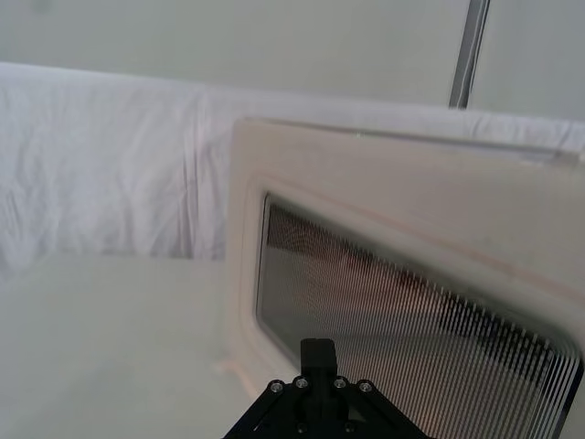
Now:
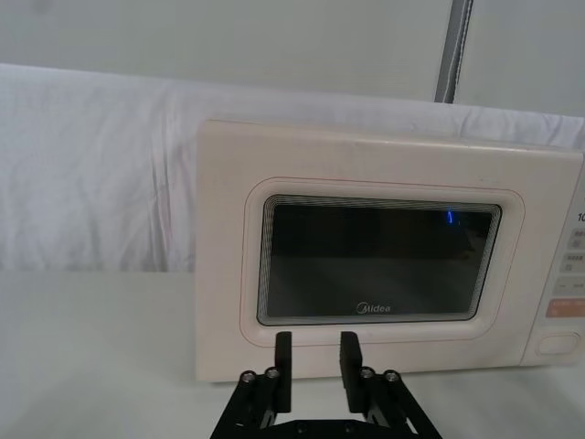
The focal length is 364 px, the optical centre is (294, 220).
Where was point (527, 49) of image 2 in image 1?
[541, 56]
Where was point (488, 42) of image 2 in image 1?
[502, 49]
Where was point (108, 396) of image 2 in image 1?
[149, 358]
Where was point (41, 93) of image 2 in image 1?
[87, 95]
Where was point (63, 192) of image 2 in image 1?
[103, 184]
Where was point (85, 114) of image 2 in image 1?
[125, 114]
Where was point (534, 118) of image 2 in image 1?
[543, 123]
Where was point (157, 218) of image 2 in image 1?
[186, 209]
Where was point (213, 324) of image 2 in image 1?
[242, 297]
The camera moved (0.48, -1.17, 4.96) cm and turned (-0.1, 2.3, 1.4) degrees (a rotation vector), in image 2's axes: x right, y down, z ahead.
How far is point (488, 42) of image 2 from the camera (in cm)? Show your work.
Match in image 1: (502, 49)
Lens distortion: small
Without the rotation = (502, 49) rotated by (0.1, -2.3, -1.4) degrees = (479, 47)
Parallax in x = 479 − 488 = -9 px, too small to triangulate
Depth ≈ 85.8 cm
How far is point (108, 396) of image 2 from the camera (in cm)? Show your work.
Match in image 1: (149, 358)
Lens distortion: small
Without the rotation = (149, 358) rotated by (0.1, -2.3, -1.4) degrees = (135, 363)
Parallax in y = 363 − 396 = -33 px
Pixels from centre = 363 − 220 = 143 px
Depth = (focal length × move down − pixels from centre × move ahead) / parallax = (364 × (-1.17) − 143 × 4.96) / (-33) = (-425.88 − 709.28) / (-33) = -1135.16 / (-33) = 34.4 cm
